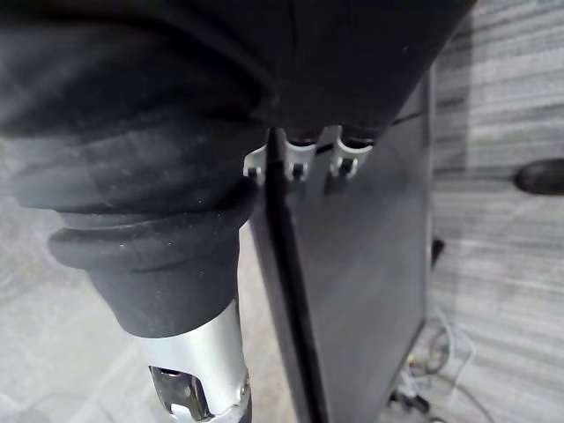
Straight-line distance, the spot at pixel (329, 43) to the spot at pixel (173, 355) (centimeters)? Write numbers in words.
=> eight centimetres
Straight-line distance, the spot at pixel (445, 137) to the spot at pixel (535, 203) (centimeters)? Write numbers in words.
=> twenty centimetres
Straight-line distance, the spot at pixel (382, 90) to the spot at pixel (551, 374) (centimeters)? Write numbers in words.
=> ninety-one centimetres
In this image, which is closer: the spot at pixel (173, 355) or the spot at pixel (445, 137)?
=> the spot at pixel (173, 355)
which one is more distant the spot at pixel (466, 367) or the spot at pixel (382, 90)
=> the spot at pixel (466, 367)
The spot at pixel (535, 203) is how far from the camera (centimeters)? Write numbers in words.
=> forty-nine centimetres
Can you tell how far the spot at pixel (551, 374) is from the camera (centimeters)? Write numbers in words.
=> sixty centimetres
